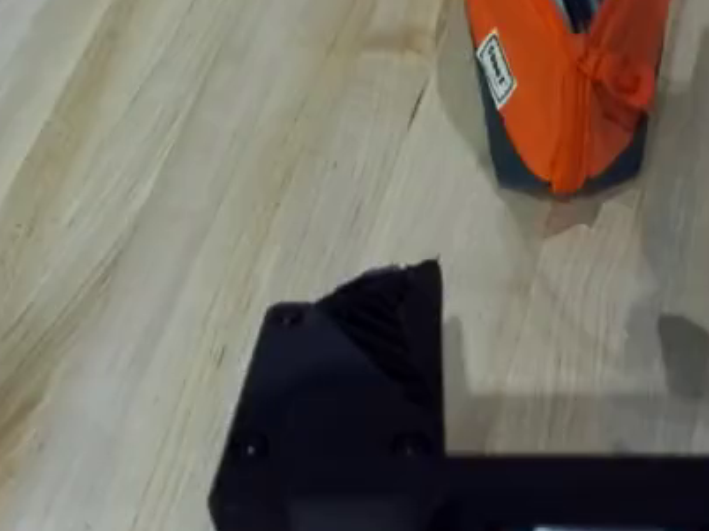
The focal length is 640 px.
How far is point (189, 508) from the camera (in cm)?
31.5
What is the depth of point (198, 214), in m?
0.370
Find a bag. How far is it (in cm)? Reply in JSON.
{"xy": [568, 80], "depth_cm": 27.9}
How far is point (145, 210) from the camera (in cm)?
37.5
